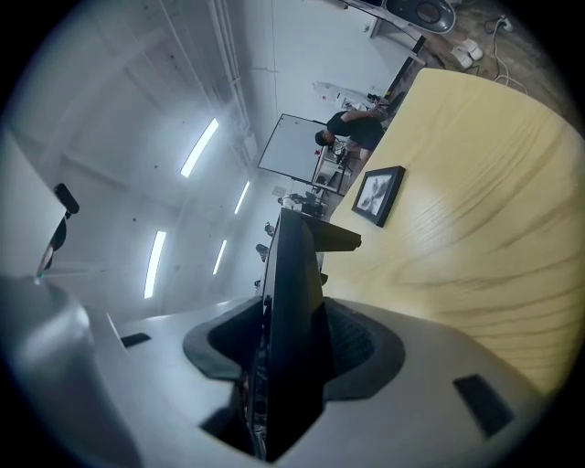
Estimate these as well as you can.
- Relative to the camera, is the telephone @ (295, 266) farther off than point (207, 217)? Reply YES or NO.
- NO
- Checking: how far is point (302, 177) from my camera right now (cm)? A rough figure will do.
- about 203 centimeters
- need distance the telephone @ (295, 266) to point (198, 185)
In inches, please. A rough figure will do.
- about 153 inches
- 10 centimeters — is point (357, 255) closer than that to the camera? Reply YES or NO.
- NO
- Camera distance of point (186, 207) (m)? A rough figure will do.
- about 2.89 meters
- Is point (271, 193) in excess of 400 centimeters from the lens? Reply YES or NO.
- YES
